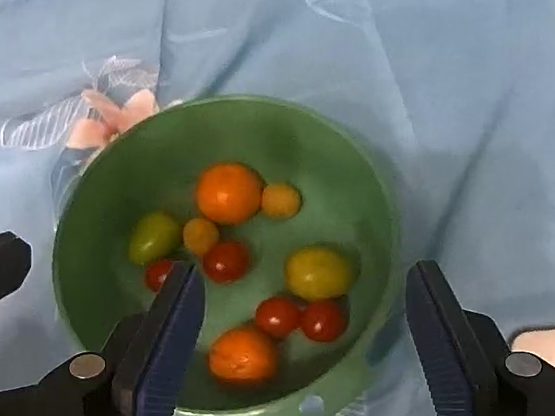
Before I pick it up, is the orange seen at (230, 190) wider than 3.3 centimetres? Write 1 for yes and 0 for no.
1

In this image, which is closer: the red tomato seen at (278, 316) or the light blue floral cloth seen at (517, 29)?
the red tomato

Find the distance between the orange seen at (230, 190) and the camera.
33.4 centimetres

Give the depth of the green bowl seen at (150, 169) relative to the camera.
33.7 centimetres

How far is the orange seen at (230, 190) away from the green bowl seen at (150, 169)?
6.0 centimetres

